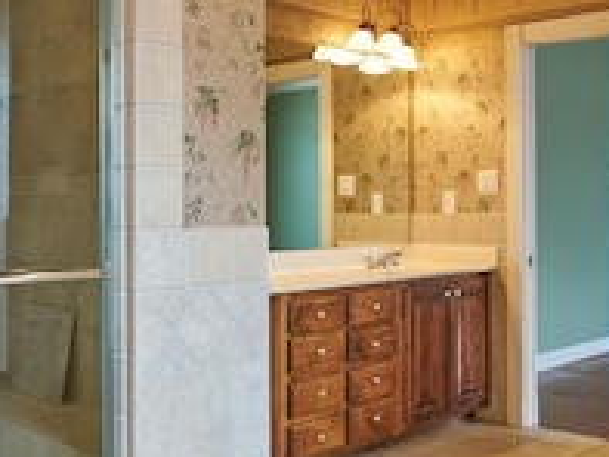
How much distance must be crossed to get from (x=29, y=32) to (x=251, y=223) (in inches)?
36.3

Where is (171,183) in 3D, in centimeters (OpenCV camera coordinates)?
(-35, -12, 218)

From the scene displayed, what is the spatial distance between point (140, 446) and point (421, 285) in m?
2.43

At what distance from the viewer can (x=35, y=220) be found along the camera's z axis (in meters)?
2.49

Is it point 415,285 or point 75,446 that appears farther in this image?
point 415,285

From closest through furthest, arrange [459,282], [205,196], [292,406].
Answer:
[205,196]
[292,406]
[459,282]

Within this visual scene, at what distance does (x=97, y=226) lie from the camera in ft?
7.34

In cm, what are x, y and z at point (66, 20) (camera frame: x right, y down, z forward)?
(-69, -60, 239)

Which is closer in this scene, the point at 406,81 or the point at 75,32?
the point at 75,32

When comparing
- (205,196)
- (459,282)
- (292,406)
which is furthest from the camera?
(459,282)

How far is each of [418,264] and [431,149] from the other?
0.69 m

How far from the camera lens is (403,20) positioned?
4.90 meters

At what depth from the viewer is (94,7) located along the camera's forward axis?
2231 mm

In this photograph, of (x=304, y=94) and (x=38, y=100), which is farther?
(x=304, y=94)

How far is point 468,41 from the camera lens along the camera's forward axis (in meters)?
4.75

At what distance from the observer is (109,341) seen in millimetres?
2196

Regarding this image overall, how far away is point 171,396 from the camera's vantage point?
2188 mm

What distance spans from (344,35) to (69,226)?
8.51ft

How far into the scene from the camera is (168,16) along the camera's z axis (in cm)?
218

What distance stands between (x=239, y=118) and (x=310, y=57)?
2.30 metres

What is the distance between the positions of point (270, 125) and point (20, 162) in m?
2.02

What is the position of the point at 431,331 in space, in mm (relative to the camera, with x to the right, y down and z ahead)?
(650, 537, 4362)

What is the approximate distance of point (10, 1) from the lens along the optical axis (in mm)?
2485
